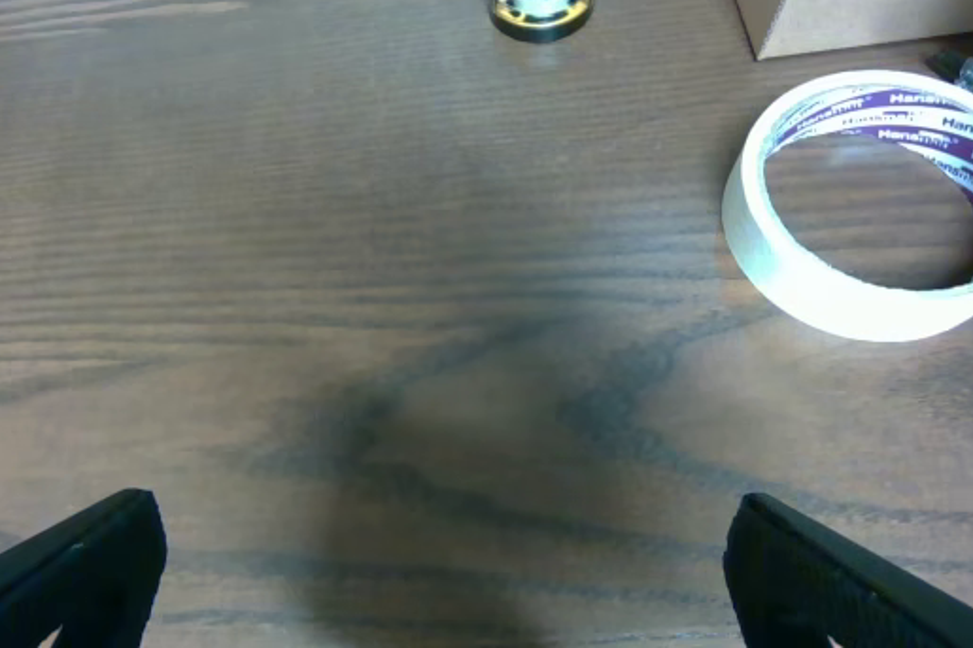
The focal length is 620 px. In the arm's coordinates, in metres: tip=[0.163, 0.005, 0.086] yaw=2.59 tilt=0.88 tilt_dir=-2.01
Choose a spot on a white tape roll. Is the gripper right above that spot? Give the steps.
White tape roll: at (902, 108)
Where the gripper would land: (478, 553)
Offset right in the image: about 0.148 m
Offset up in the image: about 0.141 m
Image right, in the arm's axes = (cos(yaw), sin(yaw)) = (cos(2.59), sin(2.59)) = (-0.852, 0.524)
Image up, in the arm's axes = (-sin(yaw), cos(yaw)) = (-0.524, -0.852)
Move = offset right * image right + offset up * image up = 0.148 * (-0.852, 0.524) + 0.141 * (-0.524, -0.852) = (-0.200, -0.043) m
Goal = tip + move = (0.163, 0.005) + (-0.200, -0.043) = (-0.037, -0.038) m
Distance to move = sqrt((-0.200)^2 + (-0.043)^2) = 0.205 m
Lined up (within 0.02 m)? 0.205 >= 0.02, so no
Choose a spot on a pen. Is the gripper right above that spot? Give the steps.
Pen: at (953, 65)
Where the gripper would land: (478, 553)
Offset right in the image: about 0.181 m
Offset up in the image: about 0.171 m
Image right, in the arm's axes = (cos(yaw), sin(yaw)) = (cos(2.59), sin(2.59)) = (-0.852, 0.524)
Image up, in the arm's axes = (-sin(yaw), cos(yaw)) = (-0.524, -0.852)
Move = offset right * image right + offset up * image up = 0.181 * (-0.852, 0.524) + 0.171 * (-0.524, -0.852) = (-0.244, -0.051) m
Goal = tip + move = (0.163, 0.005) + (-0.244, -0.051) = (-0.081, -0.046) m
Distance to move = sqrt((-0.244)^2 + (-0.051)^2) = 0.249 m
Lined up (within 0.02 m)? 0.249 >= 0.02, so no
